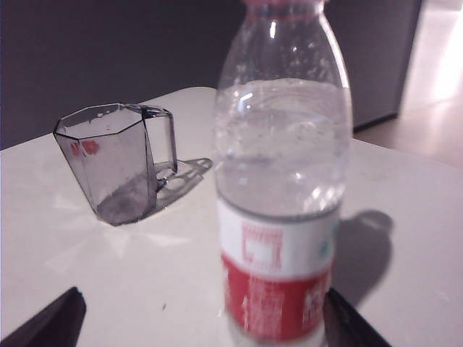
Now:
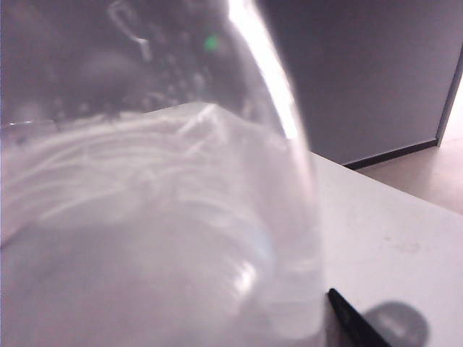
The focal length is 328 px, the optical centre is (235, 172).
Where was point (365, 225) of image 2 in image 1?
[347, 167]
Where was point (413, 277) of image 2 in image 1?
[382, 195]
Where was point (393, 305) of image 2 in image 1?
[371, 212]
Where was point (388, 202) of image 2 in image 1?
[362, 151]
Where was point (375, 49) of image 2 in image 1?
[338, 29]
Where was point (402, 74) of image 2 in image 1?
[363, 51]
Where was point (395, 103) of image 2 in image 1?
[358, 79]
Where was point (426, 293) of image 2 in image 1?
[392, 204]
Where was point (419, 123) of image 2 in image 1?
[380, 97]
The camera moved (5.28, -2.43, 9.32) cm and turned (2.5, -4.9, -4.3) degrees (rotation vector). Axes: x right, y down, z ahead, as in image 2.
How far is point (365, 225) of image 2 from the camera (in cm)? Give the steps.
Match in image 1: (347, 167)
Lens distortion: small
Without the rotation = (347, 167) rotated by (-2.5, 4.9, 4.3) degrees = (379, 191)
Parallax in y = 191 - 225 = -34 px
Pixels from centre = 191 - 172 = 19 px
Depth = (focal length * move down - pixels from centre * move ahead) / parallax = (328 * (-2.43) - 19 * 9.32) / (-34) = (-797.04 - 177.08) / (-34) = -974.12 / (-34) = 28.7 cm
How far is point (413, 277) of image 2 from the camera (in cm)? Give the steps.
Match in image 1: (382, 195)
Lens distortion: small
Without the rotation = (382, 195) rotated by (-2.5, 4.9, 4.3) degrees = (415, 223)
Parallax in y = 223 - 277 = -54 px
Pixels from centre = 223 - 172 = 51 px
Depth = (focal length * move down - pixels from centre * move ahead) / parallax = (328 * (-2.43) - 51 * 9.32) / (-54) = (-797.04 - 475.32) / (-54) = -1272.36 / (-54) = 23.6 cm
